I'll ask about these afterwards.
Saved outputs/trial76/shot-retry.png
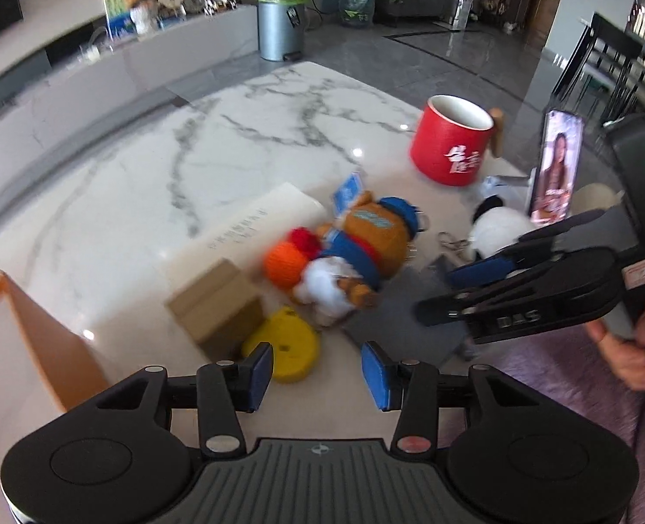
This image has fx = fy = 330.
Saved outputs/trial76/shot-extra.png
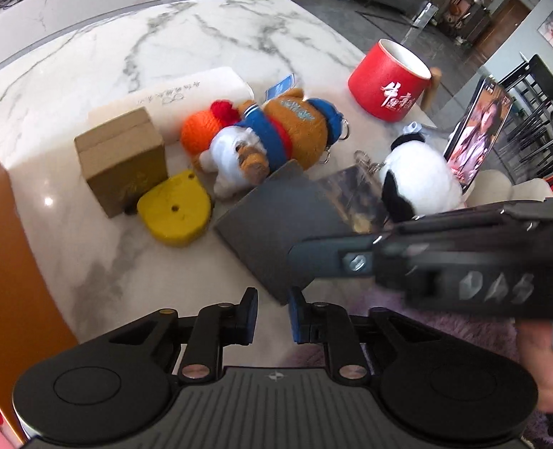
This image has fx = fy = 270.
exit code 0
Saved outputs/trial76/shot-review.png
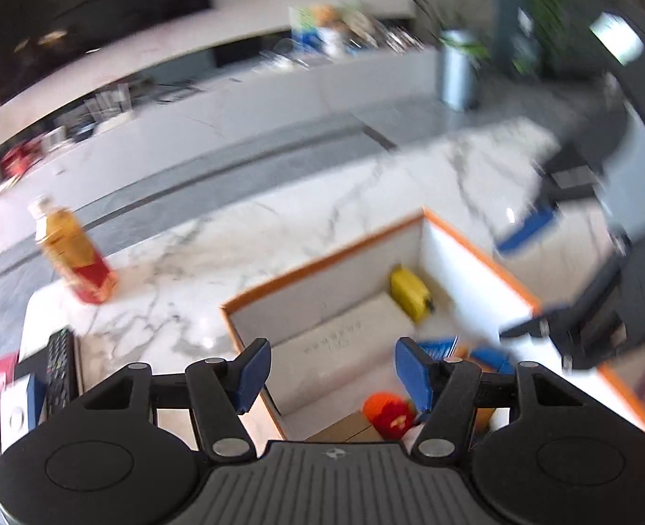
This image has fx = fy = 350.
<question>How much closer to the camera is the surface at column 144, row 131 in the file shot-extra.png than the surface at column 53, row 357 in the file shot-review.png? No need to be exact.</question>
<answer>20 cm</answer>
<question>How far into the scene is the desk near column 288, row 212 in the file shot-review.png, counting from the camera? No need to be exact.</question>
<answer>approximately 55 cm</answer>
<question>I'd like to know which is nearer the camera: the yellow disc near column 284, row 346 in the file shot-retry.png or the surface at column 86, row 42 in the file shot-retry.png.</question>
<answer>the yellow disc near column 284, row 346 in the file shot-retry.png</answer>
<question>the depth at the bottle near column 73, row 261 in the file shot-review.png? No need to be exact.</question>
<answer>approximately 40 cm</answer>
